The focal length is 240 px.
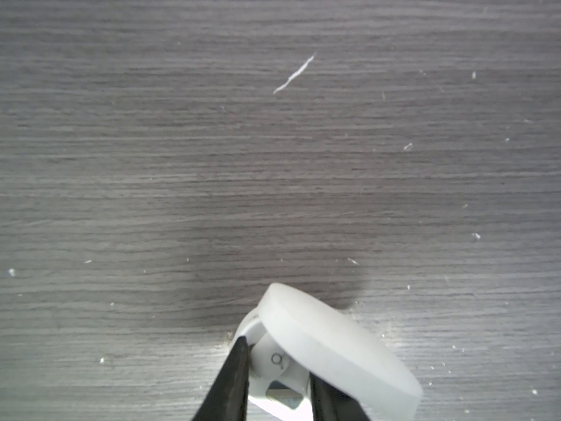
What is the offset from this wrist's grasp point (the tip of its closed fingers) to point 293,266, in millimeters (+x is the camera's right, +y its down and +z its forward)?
(7, -26, 21)

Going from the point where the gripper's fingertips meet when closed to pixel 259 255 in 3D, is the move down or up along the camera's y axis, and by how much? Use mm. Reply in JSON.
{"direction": "up", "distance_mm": 31}

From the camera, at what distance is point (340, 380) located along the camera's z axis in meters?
0.063

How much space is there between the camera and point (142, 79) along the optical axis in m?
0.108

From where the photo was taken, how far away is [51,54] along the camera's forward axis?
107mm

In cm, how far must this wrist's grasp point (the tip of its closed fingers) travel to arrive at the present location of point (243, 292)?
3.0

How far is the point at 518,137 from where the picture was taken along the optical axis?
0.112m

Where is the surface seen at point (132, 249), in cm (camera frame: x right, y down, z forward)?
(-7.1, 1.8, 11.3)

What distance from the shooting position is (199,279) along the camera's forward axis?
11.4 centimetres

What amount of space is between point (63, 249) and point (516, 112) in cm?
22.3

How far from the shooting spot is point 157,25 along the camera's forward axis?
107mm

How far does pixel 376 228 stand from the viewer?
114mm

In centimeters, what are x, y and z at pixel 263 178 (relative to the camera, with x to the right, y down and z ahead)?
(-0.8, -1.4, 11.1)

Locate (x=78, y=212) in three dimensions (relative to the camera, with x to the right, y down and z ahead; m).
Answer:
(-0.096, 0.001, 0.111)

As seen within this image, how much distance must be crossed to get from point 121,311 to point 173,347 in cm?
3.0

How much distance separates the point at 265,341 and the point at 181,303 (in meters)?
0.052

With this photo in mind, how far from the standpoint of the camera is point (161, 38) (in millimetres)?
107

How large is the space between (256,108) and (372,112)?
0.054 metres

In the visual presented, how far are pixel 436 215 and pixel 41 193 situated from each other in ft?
0.616

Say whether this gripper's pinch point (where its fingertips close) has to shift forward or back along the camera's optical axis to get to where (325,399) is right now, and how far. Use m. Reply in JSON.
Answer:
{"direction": "back", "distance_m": 0.027}

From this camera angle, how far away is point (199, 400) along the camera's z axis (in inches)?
4.64
